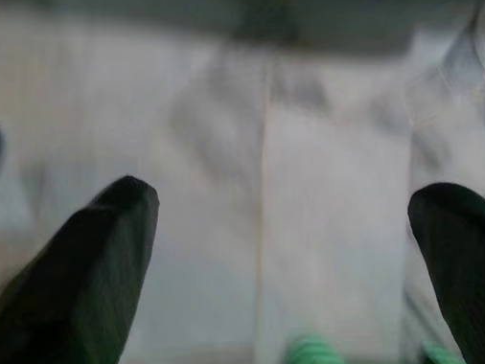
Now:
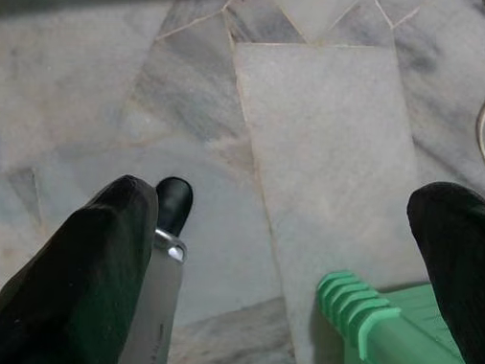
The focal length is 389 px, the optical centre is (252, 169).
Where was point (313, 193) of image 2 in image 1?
[305, 257]
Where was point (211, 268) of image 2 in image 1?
[192, 308]
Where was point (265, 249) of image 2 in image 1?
[247, 300]
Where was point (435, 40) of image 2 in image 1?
[446, 144]
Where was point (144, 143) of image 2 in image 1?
[161, 173]
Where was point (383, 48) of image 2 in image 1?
[401, 139]
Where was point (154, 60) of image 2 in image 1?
[192, 98]
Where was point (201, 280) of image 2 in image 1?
[179, 317]
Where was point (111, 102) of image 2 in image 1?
[140, 126]
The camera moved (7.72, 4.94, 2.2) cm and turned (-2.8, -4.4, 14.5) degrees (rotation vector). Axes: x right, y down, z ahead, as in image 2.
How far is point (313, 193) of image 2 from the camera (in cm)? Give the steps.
In image 1: (305, 257)
Lens distortion: small
Without the rotation = (305, 257) rotated by (2.8, 4.4, -14.5) degrees = (353, 219)
Parallax in x = 353 - 313 = 40 px
Pixels from centre = 353 - 252 = 101 px
Depth = (focal length × move right - pixels from centre × move ahead) / parallax = (389 × 7.72 - 101 × 2.2) / 40 = (3003.08 - 222.2) / 40 = 2780.88 / 40 = 69.5 cm
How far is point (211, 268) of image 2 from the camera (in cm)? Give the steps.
In image 1: (192, 308)
Lens distortion: small
Without the rotation = (192, 308) rotated by (2.8, 4.4, -14.5) degrees = (256, 293)
Parallax in x = 256 - 211 = 45 px
Pixels from centre = 256 - 252 = 4 px
Depth = (focal length × move right - pixels from centre × move ahead) / parallax = (389 × 7.72 - 4 × 2.2) / 45 = (3003.08 - 8.8) / 45 = 2994.28 / 45 = 66.5 cm
